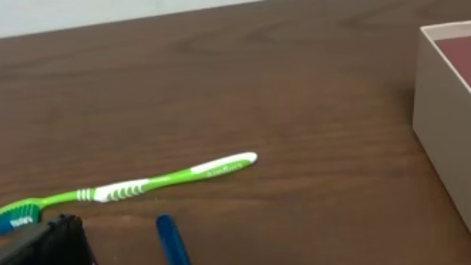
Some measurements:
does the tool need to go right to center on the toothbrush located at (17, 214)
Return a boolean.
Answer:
False
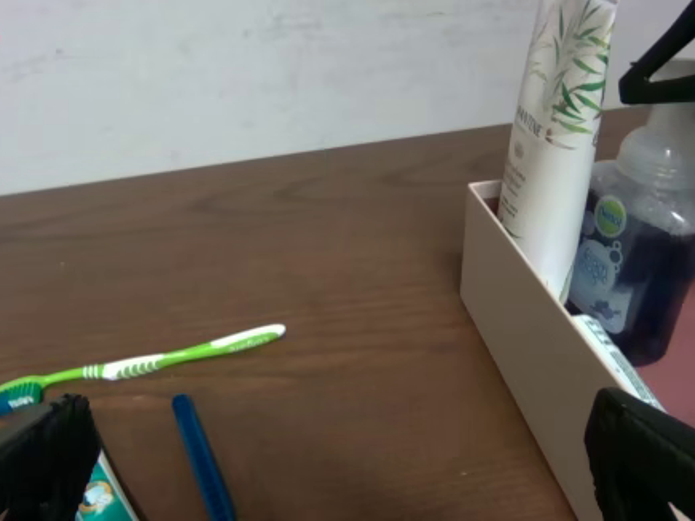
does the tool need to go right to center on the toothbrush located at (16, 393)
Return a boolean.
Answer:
False
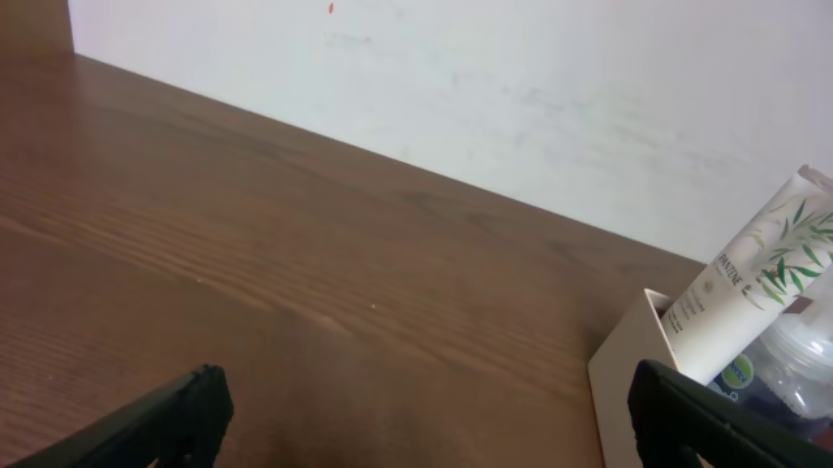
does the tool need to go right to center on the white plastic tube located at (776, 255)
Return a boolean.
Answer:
True
